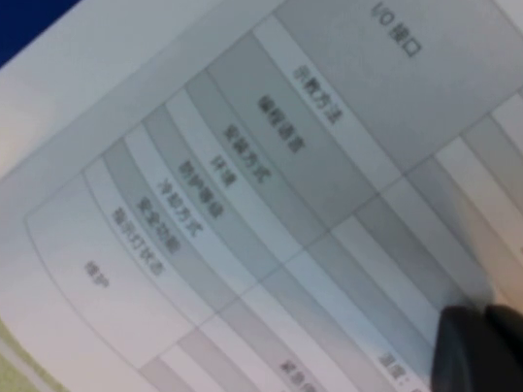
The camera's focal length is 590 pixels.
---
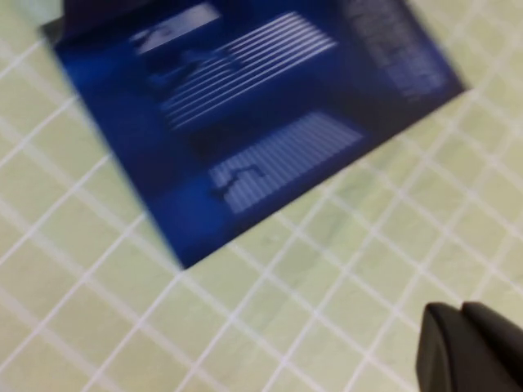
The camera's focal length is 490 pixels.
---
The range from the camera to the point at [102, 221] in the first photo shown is 13.0 cm.
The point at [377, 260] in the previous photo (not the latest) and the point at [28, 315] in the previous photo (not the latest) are 7.9 cm apart.
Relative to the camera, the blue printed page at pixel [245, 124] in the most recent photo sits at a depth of 38.8 cm.
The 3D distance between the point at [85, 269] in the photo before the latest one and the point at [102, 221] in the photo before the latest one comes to 1.1 cm.
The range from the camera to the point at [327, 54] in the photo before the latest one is 12.2 cm.
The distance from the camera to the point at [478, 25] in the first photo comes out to 11.8 cm.
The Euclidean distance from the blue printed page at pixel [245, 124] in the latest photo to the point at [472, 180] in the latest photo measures 20.3 cm.
